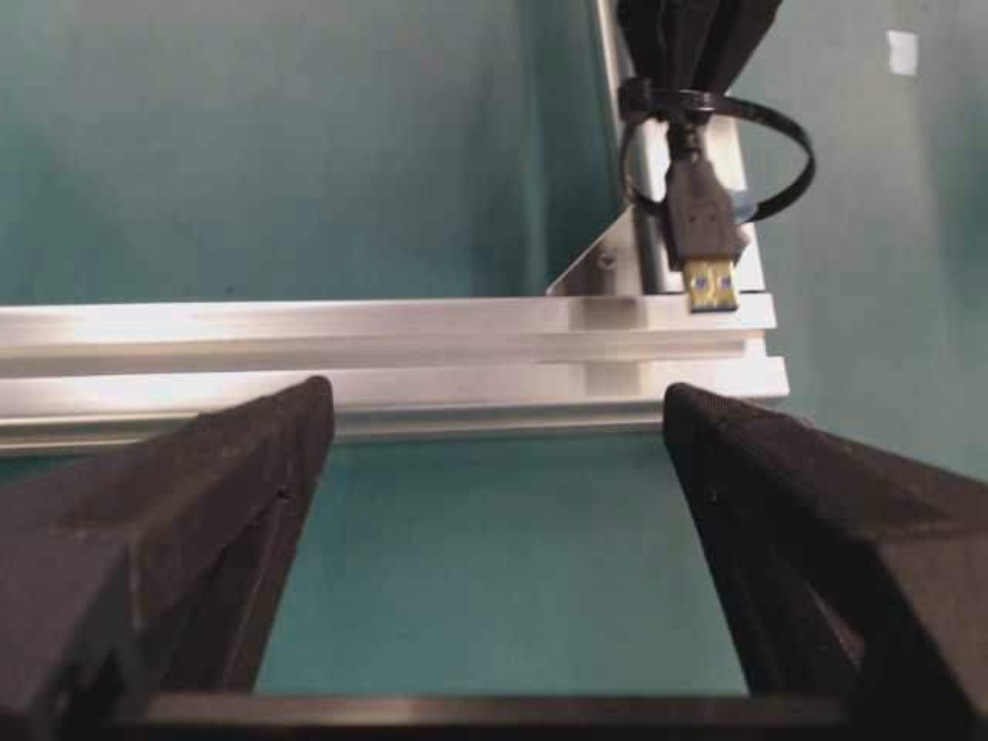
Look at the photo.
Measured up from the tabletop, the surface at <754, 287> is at 0.030 metres.
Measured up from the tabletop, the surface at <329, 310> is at 0.031 metres.
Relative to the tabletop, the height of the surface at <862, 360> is 0.000 metres.
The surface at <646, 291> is 0.026 metres above the tabletop.
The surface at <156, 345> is 0.030 metres above the tabletop.
